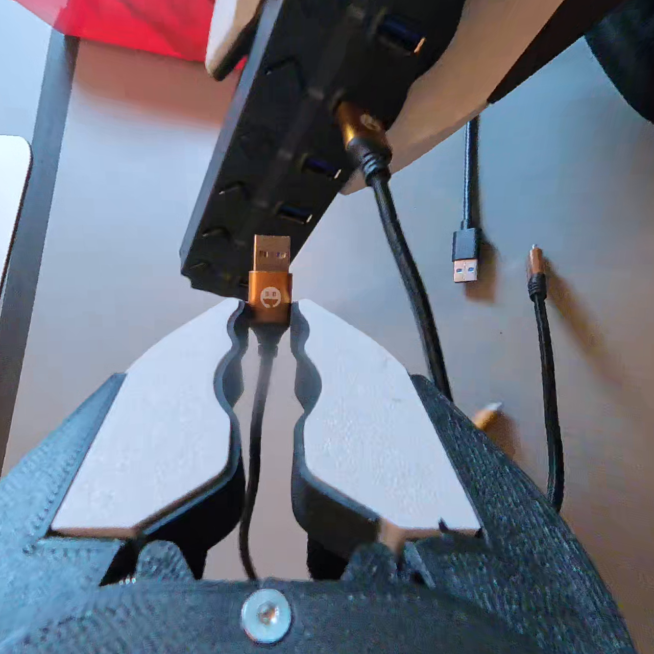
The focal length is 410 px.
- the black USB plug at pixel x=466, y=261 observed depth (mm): 249
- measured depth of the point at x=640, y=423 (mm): 223
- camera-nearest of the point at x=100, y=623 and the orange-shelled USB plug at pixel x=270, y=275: point at x=100, y=623
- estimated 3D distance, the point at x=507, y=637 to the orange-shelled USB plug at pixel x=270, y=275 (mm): 110
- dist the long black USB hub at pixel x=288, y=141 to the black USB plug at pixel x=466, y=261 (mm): 144
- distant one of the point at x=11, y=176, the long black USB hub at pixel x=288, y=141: point at x=11, y=176
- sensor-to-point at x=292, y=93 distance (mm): 126
